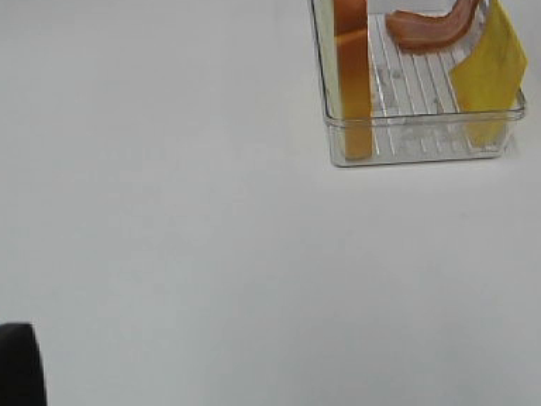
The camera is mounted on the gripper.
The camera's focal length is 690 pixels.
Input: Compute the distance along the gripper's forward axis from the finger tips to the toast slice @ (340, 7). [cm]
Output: approximately 32.1 cm
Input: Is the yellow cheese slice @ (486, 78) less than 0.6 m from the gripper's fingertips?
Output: yes
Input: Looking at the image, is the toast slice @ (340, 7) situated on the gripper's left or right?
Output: right
